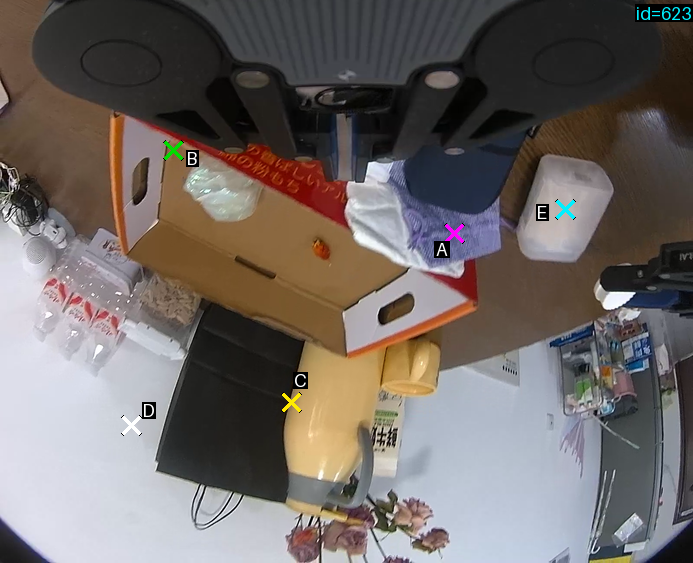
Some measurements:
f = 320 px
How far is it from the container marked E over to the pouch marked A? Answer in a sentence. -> The 3D distance between the container marked E and the pouch marked A comes to 93 millimeters.
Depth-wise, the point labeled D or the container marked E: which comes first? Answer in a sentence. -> Between the point labeled D and the container marked E, the one more in the foreground is the container marked E.
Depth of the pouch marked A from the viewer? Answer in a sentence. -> Relative to the camera, the pouch marked A sits at a depth of 246 millimeters.
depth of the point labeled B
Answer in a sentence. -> The range from the camera to the point labeled B is 277 millimeters.
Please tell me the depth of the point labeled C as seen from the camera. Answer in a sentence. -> The scene depth at the point labeled C is 463 millimeters.
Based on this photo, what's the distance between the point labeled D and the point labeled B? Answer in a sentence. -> A string stretched from the point labeled D to the point labeled B would measure 502 millimeters.
